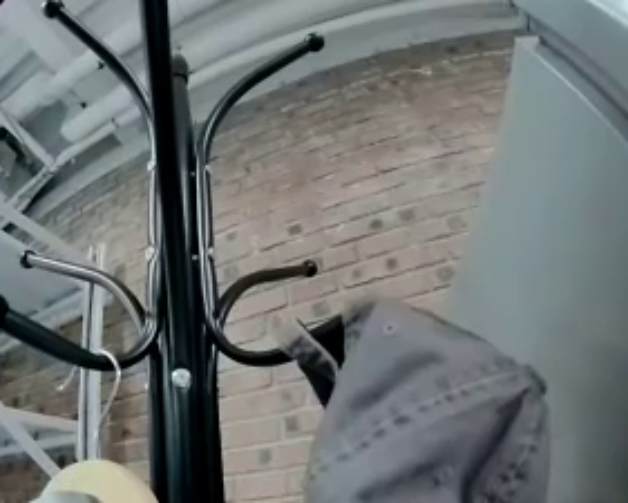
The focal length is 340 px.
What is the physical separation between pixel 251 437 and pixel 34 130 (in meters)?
1.495

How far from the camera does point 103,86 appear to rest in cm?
123.2

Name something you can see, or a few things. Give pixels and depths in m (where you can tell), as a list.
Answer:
- hanger (112, 486)
- denim garment (430, 445): 0.117 m

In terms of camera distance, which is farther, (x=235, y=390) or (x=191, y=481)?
(x=235, y=390)

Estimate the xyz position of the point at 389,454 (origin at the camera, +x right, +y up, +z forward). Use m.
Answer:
(0.033, -0.075, 0.116)

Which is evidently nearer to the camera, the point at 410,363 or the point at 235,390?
the point at 410,363

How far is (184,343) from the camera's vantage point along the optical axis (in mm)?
213

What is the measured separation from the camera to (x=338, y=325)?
20.4cm

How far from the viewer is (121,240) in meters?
1.092

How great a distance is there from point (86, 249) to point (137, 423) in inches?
29.99

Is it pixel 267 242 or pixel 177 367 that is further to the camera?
pixel 267 242

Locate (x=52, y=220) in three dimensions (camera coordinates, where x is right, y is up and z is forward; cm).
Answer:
(-118.8, 23.3, 134.1)

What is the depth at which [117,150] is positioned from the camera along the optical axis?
1450 millimetres

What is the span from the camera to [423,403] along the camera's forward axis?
0.413 feet

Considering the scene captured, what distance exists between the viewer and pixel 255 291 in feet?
2.722

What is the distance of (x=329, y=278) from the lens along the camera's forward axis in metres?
0.808

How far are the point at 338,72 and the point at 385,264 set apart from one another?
0.843 metres

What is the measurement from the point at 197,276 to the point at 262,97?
1.239 metres
